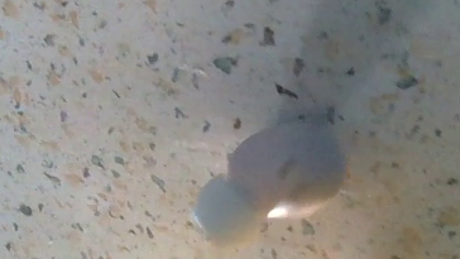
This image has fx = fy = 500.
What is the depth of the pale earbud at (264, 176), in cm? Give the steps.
Physical size ≈ 1.6 cm
Edges: (249, 137), (281, 218)
Size in the image = √((281 − 249)² + (218 − 137)²) = 87 px
Distance from the camera = focal length × physical size / size in the image = 500 × 1.6 / 87 = 9.2 cm
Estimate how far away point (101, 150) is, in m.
0.107
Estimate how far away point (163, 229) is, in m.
0.110
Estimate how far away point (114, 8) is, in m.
0.092
